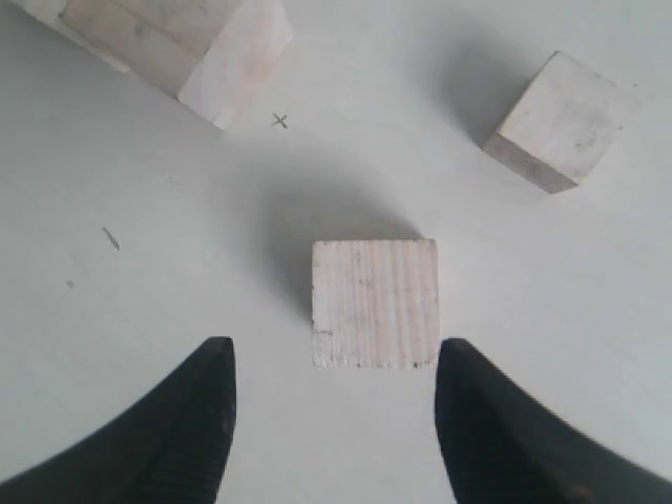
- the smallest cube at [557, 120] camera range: 20.4 centimeters.
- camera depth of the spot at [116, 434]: 7.7 centimeters.
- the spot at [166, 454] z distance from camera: 7.5 centimeters.
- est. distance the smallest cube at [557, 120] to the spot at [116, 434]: 18.9 centimeters.
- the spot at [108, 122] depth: 27.3 centimeters.
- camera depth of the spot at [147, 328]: 26.9 centimeters.
